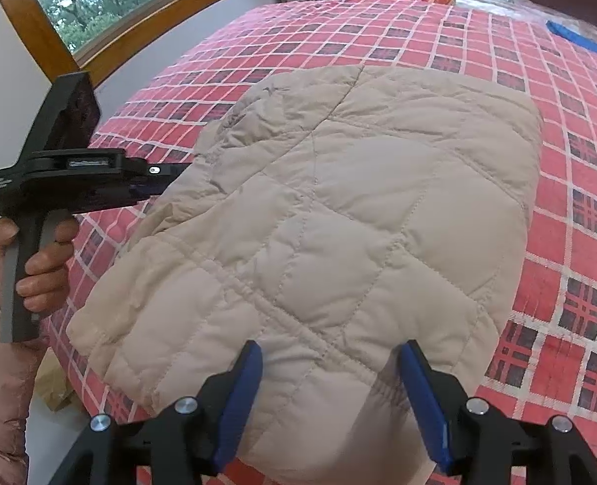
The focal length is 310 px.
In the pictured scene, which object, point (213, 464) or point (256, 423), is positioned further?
point (256, 423)

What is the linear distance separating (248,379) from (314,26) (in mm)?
635

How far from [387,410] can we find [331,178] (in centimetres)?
11.0

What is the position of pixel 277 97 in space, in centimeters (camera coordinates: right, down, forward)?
(-1.6, -10.2, 19.8)

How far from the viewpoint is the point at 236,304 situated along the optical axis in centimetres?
12.9

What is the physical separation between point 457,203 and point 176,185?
0.163 metres

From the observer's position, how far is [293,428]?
0.103 m

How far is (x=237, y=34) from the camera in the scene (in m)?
0.612

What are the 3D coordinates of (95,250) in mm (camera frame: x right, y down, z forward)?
(-272, 3, 344)

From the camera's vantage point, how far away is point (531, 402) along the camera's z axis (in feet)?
0.434

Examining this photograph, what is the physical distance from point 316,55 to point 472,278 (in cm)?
44.3

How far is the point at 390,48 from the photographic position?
389 millimetres

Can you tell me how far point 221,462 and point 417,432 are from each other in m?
0.078

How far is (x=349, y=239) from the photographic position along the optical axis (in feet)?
0.430

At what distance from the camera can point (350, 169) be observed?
15.2 centimetres

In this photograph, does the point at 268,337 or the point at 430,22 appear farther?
the point at 430,22

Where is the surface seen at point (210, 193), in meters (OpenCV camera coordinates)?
(-0.050, -0.029, 0.169)

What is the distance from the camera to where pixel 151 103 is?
52.2cm

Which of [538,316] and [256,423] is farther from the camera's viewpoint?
[538,316]

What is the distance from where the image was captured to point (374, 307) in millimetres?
117

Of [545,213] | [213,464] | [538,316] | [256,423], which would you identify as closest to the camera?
[213,464]

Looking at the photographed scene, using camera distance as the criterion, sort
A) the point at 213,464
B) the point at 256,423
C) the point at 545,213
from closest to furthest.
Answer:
the point at 213,464 → the point at 256,423 → the point at 545,213

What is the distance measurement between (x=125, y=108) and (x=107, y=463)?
0.737 metres
